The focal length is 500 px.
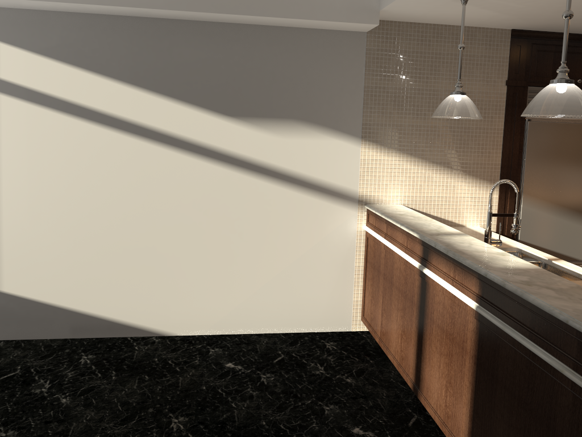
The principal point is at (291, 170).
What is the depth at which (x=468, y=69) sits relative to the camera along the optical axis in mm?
4190

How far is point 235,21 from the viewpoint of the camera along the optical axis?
3.83 m

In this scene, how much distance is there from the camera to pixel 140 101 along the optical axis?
12.6ft

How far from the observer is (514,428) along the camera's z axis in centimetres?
211

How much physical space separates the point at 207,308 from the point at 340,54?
7.58 feet

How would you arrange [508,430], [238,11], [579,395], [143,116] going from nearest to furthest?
[579,395]
[508,430]
[238,11]
[143,116]

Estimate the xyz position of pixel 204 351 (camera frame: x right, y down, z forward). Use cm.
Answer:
(-65, 136, 379)

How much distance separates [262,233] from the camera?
13.3 feet

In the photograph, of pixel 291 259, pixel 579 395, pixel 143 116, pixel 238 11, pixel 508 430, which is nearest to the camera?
pixel 579 395

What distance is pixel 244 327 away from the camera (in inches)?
162

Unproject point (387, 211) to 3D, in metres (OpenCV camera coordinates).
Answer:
(0.74, 0.31, 3.85)

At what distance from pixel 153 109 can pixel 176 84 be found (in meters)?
0.26

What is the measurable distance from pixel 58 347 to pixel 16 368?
1.18ft

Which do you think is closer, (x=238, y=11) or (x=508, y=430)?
(x=508, y=430)

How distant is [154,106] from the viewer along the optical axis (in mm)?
3846

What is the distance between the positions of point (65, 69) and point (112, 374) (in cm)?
220

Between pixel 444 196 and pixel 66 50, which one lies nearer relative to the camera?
pixel 66 50

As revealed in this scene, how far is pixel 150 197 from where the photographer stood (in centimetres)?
391

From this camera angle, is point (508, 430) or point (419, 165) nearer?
point (508, 430)

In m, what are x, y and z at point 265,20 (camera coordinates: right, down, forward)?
(-0.19, -1.12, 3.74)

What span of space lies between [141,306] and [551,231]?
11.7ft

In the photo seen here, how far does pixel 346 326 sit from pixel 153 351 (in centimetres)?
158

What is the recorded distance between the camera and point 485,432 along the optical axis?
91.8 inches
